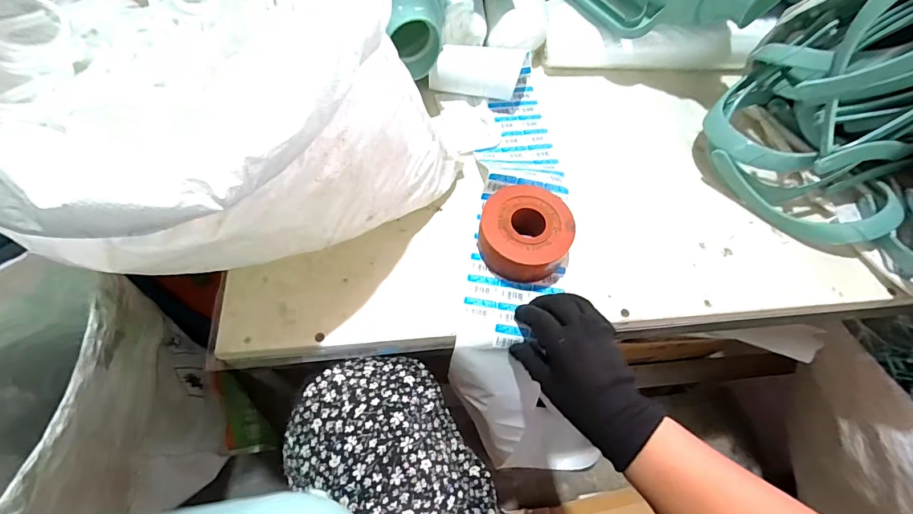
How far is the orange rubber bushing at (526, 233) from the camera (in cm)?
47.4
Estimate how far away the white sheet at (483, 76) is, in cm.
58.2
